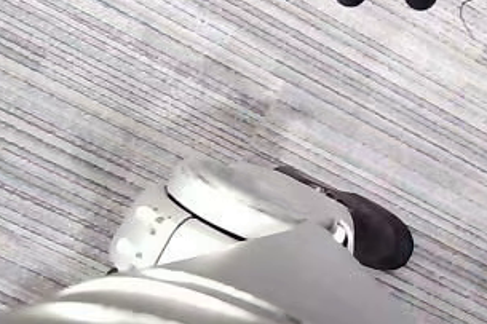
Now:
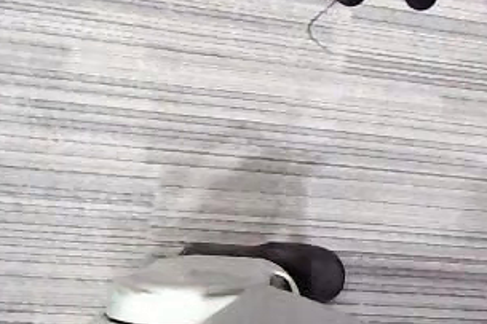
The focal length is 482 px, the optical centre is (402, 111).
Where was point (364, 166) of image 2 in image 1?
[464, 159]
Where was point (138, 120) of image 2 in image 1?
[279, 33]
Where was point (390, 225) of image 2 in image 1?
[468, 224]
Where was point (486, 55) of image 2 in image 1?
out of view
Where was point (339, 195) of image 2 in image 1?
[431, 176]
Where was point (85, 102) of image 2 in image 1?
out of view
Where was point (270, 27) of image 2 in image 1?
out of view
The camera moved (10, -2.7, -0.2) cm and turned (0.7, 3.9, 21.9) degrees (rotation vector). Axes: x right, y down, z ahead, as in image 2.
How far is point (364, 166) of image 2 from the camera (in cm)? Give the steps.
Match in image 1: (464, 159)
Lens distortion: small
With the camera's turn undone = (464, 159) rotated by (-0.7, -3.9, -21.9) degrees = (446, 144)
Disparity in x = 446 - 364 = 82 px
Pixels from centre = 446 - 402 = 44 px
Depth = (focal length · move right - pixels from centre · move ahead) / disparity = (482 · 10 - 44 · (-0.2)) / 82 = (4820 - (-8.8)) / 82 = 4828.8 / 82 = 58.9 cm
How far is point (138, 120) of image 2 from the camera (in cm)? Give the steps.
Match in image 1: (279, 33)
Lens distortion: small
With the camera's turn undone = (279, 33) rotated by (-0.7, -3.9, -21.9) degrees = (225, 96)
Disparity in x = 225 - 138 = 87 px
Pixels from centre = 225 - 402 = -177 px
Depth = (focal length · move right - pixels from centre · move ahead) / disparity = (482 · 10 - (-177) · (-0.2)) / 87 = (4820 - 35.4) / 87 = 4784.6 / 87 = 55.0 cm
